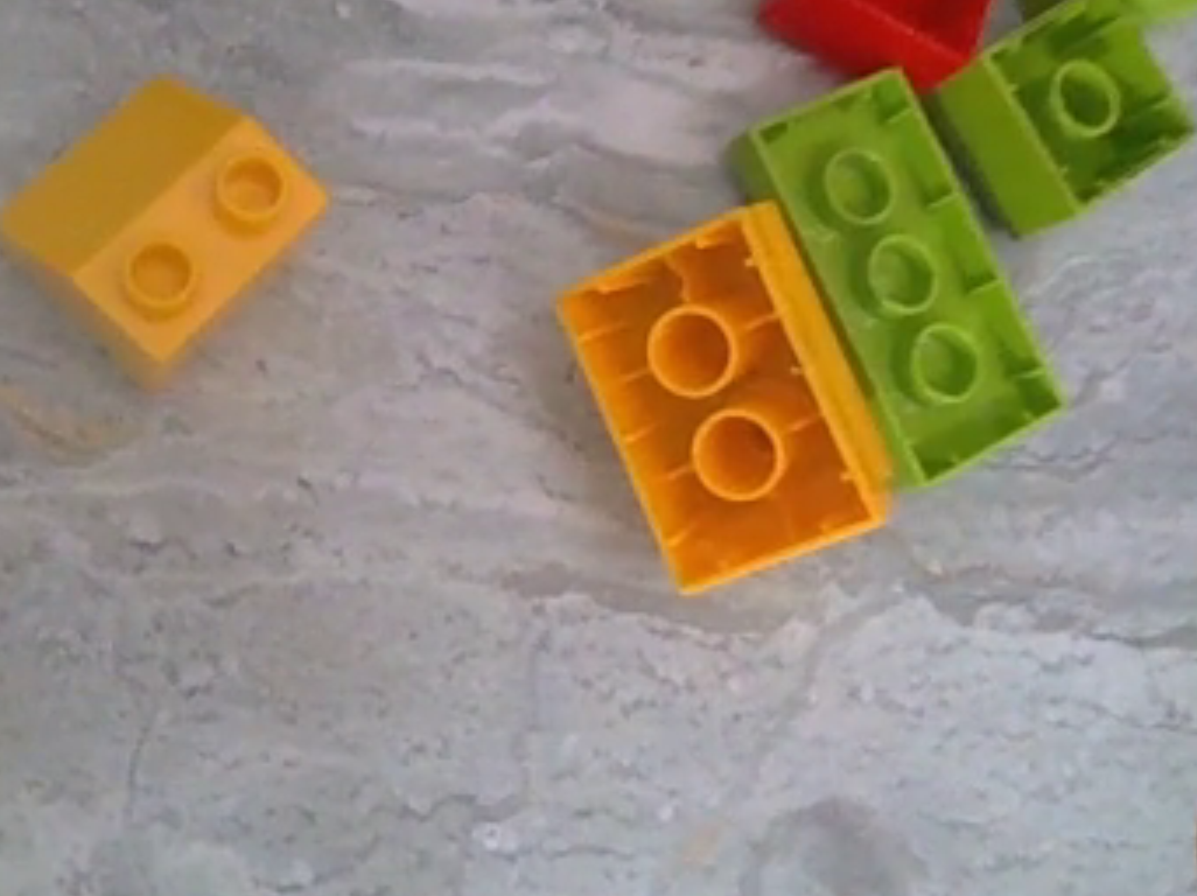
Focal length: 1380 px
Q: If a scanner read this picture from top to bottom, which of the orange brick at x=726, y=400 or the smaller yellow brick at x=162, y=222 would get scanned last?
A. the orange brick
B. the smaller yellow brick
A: A.
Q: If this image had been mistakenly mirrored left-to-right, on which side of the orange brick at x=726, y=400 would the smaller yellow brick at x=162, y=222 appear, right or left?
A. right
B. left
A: A.
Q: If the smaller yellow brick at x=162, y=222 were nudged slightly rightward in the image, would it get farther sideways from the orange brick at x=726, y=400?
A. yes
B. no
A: B.
